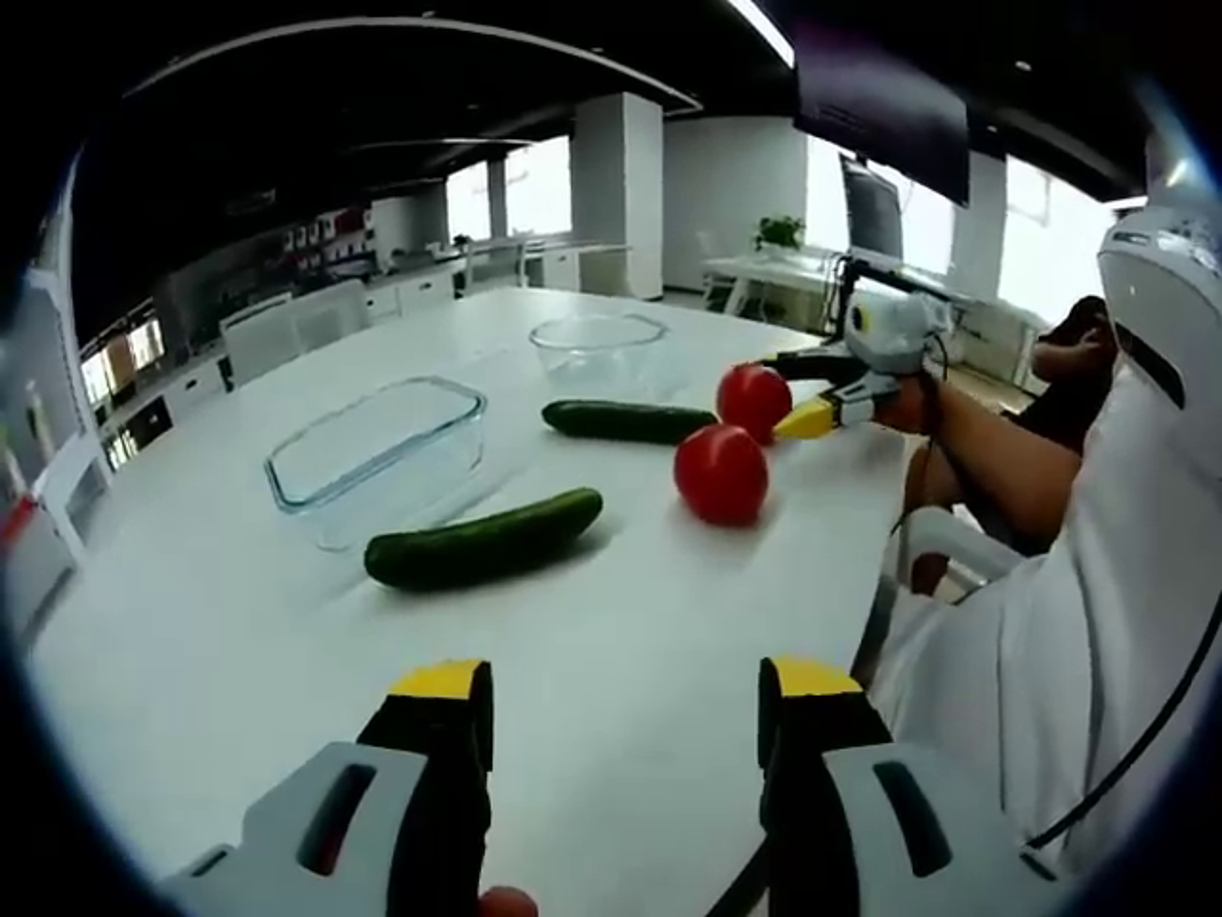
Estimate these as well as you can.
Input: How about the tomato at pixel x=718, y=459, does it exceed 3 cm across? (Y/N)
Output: Y
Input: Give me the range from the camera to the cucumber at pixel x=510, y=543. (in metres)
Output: about 0.231 m
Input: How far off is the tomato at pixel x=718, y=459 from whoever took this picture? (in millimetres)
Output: about 255 mm
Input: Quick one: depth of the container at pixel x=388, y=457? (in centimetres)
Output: about 24.5 cm
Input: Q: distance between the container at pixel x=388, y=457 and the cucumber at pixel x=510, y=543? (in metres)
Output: about 0.108 m
